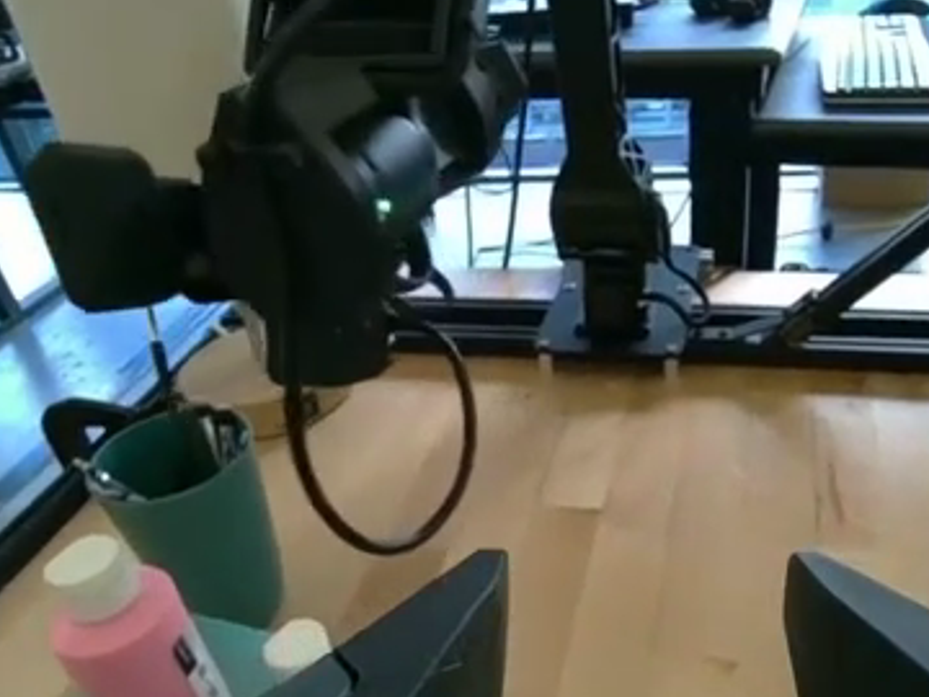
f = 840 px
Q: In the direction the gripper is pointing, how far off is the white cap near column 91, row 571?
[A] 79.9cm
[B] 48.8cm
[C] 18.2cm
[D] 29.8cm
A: C
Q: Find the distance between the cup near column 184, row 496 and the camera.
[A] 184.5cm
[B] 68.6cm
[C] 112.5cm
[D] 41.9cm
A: D
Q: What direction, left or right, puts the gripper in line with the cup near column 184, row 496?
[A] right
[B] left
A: B
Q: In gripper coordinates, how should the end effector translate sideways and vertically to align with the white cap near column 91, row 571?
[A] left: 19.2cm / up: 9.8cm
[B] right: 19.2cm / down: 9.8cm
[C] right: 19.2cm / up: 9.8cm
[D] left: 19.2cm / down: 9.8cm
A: D
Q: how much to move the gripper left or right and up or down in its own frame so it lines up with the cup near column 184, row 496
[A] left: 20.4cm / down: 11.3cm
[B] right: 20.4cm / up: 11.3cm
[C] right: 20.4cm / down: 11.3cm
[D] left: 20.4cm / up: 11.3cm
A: A
